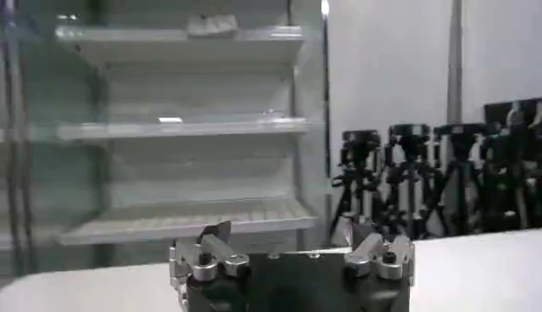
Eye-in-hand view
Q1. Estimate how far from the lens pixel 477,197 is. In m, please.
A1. roughly 1.263 m

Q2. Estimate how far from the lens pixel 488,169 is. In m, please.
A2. roughly 1.300 m

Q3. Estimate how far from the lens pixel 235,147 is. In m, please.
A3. roughly 1.350 m

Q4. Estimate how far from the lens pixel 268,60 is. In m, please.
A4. roughly 1.260 m

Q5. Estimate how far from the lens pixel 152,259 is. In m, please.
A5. roughly 1.290 m

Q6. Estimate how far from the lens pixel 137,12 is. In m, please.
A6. roughly 1.280 m

